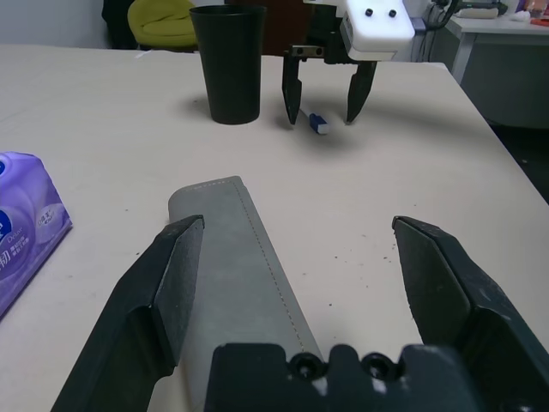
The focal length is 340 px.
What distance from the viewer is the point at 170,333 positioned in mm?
84

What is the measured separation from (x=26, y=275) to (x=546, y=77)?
243.0cm

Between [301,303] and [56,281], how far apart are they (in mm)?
154

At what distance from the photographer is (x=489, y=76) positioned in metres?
1.888

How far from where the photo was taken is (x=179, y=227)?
0.109 metres

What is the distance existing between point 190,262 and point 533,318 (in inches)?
7.55

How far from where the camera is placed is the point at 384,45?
0.831 feet

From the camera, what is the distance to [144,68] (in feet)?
2.000

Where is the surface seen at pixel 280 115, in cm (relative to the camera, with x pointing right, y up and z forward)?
(0.8, 11.2, 42.3)

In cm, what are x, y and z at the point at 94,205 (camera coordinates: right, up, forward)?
(-14.8, -0.1, 27.4)

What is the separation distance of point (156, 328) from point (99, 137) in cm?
35.9

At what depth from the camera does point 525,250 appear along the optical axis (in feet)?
0.743

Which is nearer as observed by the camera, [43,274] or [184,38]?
[43,274]

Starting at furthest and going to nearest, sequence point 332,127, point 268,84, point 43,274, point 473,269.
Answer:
1. point 268,84
2. point 332,127
3. point 43,274
4. point 473,269

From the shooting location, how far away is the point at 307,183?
0.298 metres

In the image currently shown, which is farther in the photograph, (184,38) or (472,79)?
(472,79)

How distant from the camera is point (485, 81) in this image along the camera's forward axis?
1911mm

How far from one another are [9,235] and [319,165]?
24.3cm

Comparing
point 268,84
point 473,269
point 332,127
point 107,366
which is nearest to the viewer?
point 107,366

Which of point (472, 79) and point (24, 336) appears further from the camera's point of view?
point (472, 79)

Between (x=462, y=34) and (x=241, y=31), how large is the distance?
1288mm

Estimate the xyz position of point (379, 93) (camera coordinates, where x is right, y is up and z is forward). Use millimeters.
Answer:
(153, 163, 490)

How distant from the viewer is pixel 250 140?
1.208ft
